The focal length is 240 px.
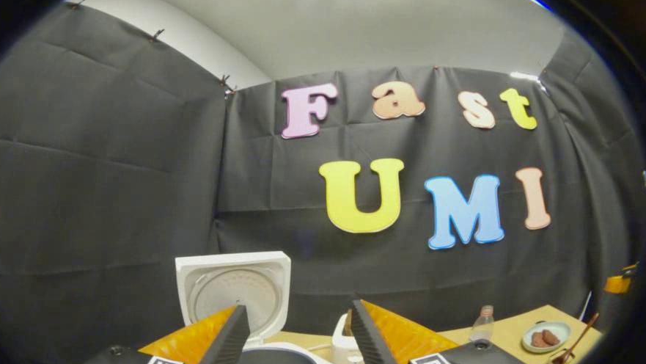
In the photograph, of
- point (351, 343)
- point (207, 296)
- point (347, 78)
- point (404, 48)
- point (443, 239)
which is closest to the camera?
point (207, 296)

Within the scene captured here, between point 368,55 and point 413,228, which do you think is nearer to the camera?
point 413,228

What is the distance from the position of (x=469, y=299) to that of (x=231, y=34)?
319.6cm

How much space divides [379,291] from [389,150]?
0.649 metres

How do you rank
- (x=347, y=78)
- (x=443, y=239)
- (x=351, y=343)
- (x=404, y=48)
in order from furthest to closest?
(x=404, y=48) > (x=347, y=78) > (x=443, y=239) > (x=351, y=343)

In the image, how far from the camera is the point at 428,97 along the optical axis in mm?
1009

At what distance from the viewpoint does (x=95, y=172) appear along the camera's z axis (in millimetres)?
494

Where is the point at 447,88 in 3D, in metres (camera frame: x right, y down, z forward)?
(0.652, -0.557, 1.002)

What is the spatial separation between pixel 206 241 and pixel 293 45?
2531 millimetres

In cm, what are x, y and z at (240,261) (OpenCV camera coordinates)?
(-15.8, 17.5, 41.0)

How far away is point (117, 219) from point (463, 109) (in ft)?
5.006

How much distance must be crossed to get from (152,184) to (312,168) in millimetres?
679

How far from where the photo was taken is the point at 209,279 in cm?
37.9

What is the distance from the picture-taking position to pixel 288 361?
0.395 meters

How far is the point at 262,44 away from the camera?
226.5 cm

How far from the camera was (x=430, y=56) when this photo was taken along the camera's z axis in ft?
7.143

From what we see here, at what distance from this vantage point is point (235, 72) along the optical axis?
2253 millimetres

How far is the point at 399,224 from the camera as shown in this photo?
85.8 cm

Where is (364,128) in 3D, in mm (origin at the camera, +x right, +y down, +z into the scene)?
(189, -279, 1033)

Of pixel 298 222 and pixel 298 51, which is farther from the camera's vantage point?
pixel 298 51

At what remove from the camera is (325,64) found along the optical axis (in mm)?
2636

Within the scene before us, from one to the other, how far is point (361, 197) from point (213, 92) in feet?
3.545

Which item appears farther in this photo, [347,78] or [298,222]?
[347,78]
